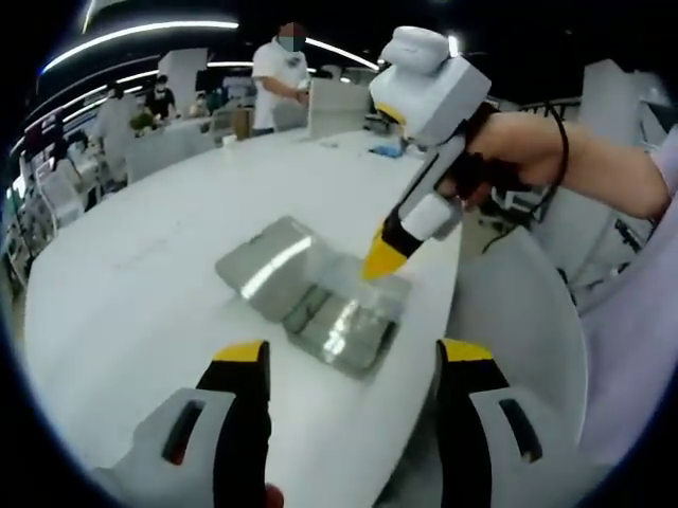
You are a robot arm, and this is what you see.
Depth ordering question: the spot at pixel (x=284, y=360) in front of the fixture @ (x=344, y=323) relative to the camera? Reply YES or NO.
YES.
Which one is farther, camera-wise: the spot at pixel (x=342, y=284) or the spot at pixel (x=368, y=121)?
The spot at pixel (x=368, y=121).
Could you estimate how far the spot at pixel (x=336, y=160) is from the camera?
~35.4 inches.
